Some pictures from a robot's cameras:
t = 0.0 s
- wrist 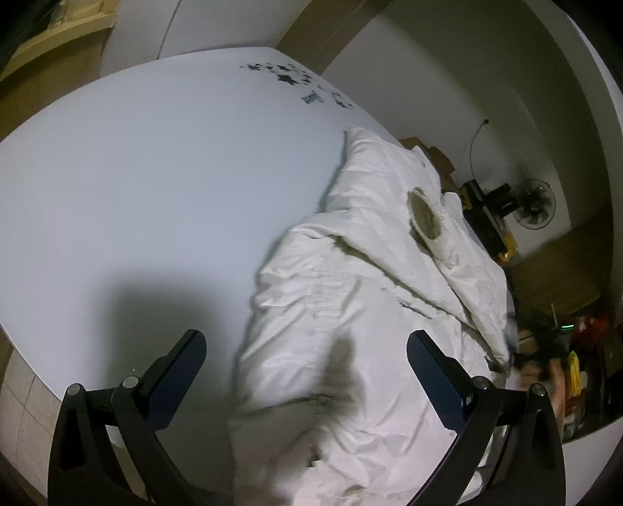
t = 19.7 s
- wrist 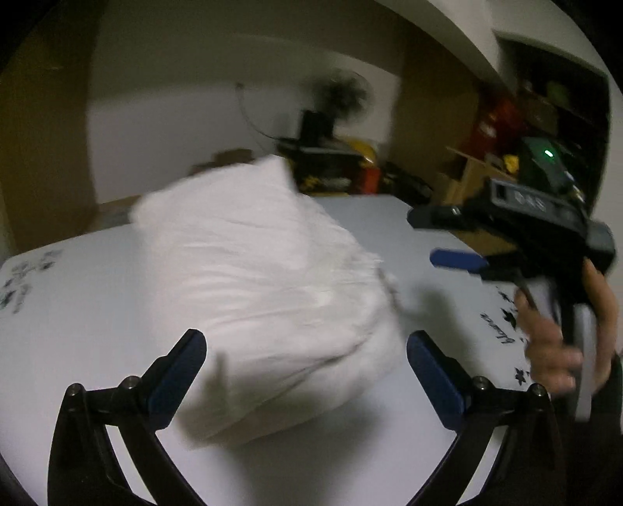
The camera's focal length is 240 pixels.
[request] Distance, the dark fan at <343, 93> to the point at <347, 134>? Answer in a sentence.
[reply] As the crow flies, the dark fan at <343, 93> to the point at <347, 134> is 574 mm.
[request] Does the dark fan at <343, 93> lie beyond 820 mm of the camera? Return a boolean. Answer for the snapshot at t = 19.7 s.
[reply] true
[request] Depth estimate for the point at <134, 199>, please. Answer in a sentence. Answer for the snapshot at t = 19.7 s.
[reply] The distance from the camera to the point at <134, 199> is 1392 mm.
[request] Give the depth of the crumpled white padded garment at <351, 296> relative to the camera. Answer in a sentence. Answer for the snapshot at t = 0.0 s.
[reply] From where the picture was taken, the crumpled white padded garment at <351, 296> is about 191 mm away.
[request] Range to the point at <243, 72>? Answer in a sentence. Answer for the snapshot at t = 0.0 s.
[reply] The distance between the lens and the point at <243, 72> is 337 mm.
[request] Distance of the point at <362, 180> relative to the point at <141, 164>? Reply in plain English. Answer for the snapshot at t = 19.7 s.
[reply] Straight-line distance, the point at <141, 164> to the point at <362, 180>: 1688 mm.
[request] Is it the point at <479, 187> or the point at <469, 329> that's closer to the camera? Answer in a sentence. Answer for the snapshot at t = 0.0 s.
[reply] Measured from the camera, the closer of the point at <479, 187> and the point at <469, 329> is the point at <469, 329>.
